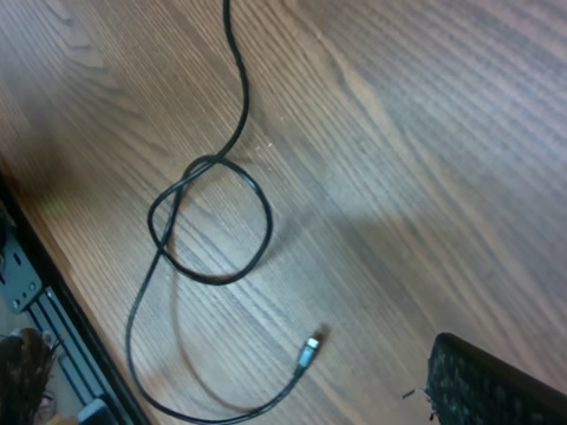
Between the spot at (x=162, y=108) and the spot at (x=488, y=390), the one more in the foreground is the spot at (x=488, y=390).
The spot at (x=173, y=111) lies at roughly 13.3 in from the camera.
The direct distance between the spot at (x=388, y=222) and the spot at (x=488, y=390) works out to 8.5 in.
